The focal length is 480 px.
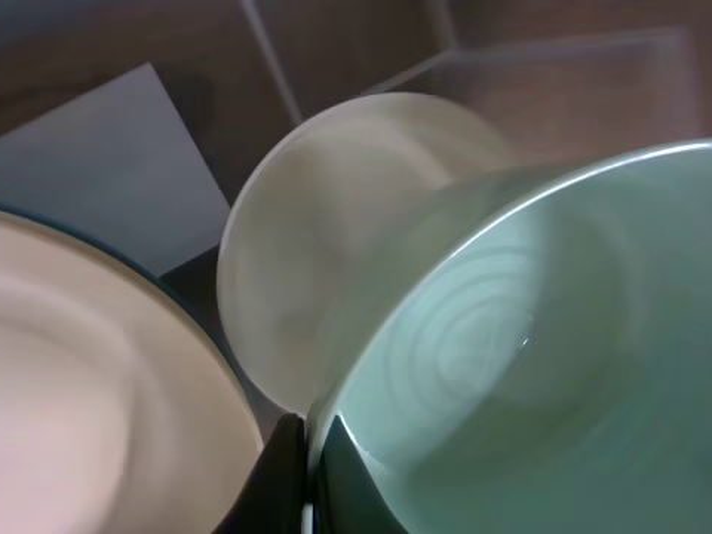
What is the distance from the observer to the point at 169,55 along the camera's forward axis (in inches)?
6.72

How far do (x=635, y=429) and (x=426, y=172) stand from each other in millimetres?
117

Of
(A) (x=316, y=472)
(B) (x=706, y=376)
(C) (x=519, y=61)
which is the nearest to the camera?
(A) (x=316, y=472)

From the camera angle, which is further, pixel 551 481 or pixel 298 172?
pixel 298 172

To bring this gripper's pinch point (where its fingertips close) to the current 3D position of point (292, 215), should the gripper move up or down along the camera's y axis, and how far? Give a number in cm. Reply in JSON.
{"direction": "up", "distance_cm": 5.4}

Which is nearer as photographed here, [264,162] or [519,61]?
[264,162]

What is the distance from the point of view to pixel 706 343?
142mm

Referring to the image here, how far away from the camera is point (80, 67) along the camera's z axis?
0.16 metres

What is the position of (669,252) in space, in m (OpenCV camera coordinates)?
(0.082, -0.004, 0.133)

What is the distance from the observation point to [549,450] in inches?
6.01

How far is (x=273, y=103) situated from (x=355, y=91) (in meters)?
0.04

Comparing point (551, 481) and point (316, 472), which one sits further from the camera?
point (551, 481)

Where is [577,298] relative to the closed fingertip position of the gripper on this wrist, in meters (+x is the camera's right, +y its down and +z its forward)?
(0.073, -0.025, 0.050)

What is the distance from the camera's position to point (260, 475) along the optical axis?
68 mm

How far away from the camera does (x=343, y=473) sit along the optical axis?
2.69 inches

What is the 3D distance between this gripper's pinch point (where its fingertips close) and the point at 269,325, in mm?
104

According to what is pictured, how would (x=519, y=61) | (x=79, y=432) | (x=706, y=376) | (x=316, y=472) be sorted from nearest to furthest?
1. (x=316, y=472)
2. (x=706, y=376)
3. (x=79, y=432)
4. (x=519, y=61)

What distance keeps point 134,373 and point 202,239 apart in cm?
5.8

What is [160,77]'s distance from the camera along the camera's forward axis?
0.562 ft

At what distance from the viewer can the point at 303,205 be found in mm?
189

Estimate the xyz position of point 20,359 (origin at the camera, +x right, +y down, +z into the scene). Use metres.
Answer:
(-0.117, 0.032, 0.157)

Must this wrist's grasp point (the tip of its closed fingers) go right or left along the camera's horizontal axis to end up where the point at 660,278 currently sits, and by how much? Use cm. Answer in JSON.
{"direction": "right", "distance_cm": 9.2}

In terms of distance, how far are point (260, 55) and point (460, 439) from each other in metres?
0.15

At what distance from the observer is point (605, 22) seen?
23.7 centimetres

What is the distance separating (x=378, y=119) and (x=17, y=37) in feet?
0.43

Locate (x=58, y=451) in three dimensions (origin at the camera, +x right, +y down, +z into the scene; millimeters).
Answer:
(-112, 70, 171)

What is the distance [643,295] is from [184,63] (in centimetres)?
17.0
